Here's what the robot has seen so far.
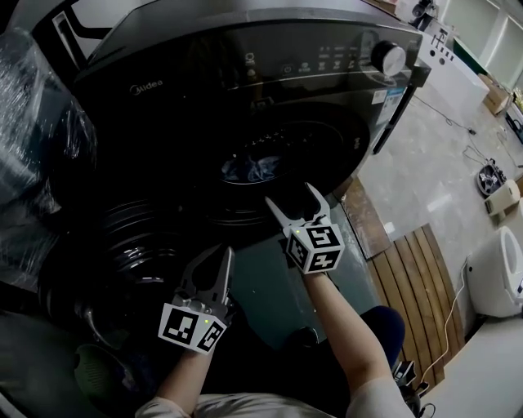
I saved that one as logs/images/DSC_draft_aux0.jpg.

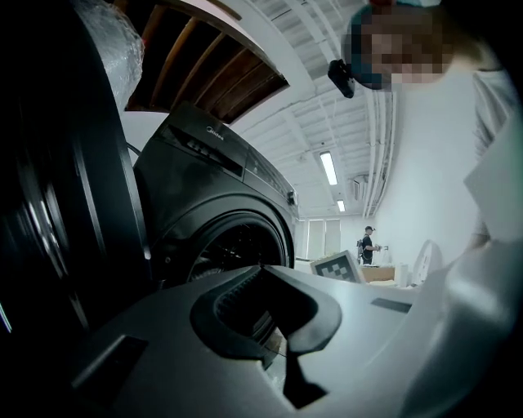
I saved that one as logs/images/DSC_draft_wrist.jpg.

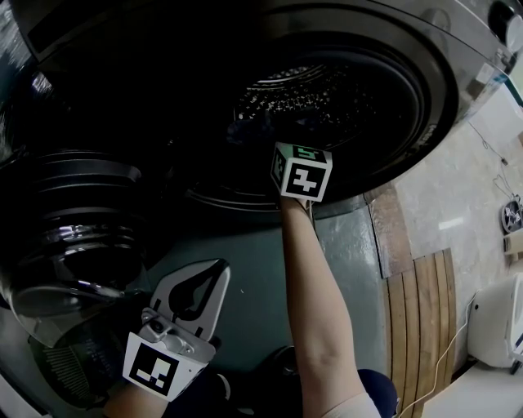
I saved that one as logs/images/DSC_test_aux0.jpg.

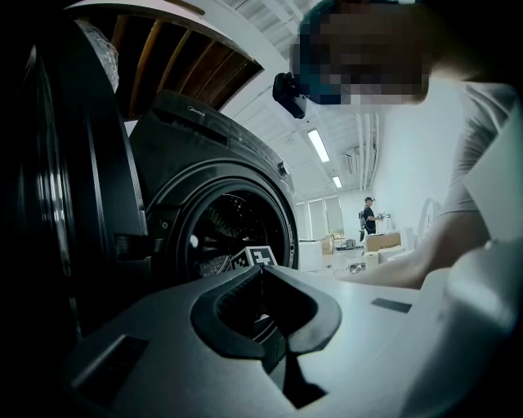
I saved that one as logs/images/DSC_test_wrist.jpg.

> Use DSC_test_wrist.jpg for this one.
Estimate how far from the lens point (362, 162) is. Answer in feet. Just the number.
9
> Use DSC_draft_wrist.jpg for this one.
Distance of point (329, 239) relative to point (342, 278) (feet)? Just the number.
18
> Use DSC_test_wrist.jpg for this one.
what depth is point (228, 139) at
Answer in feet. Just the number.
1
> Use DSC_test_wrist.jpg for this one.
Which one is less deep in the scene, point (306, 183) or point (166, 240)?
point (166, 240)
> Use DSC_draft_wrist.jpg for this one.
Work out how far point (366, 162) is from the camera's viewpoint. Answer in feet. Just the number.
7
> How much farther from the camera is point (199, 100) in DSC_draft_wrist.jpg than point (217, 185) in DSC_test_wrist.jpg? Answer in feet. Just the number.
3
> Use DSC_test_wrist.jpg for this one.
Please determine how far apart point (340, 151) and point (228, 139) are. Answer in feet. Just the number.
12
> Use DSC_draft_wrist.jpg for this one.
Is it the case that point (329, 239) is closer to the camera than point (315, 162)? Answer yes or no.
no
